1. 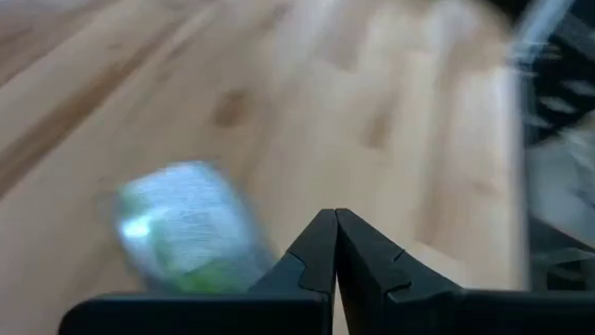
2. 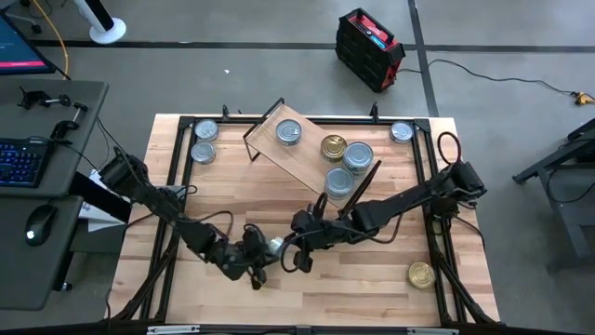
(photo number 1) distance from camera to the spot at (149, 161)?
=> Roughly 7.7 inches.
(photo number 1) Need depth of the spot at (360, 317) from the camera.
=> Roughly 2.9 inches.
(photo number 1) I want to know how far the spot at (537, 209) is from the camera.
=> Roughly 11.6 inches.
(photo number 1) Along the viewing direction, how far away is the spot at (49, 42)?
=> Roughly 8.2 inches.
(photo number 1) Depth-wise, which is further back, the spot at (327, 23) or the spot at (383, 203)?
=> The spot at (327, 23).
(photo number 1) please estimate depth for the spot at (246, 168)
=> Roughly 8.5 inches.
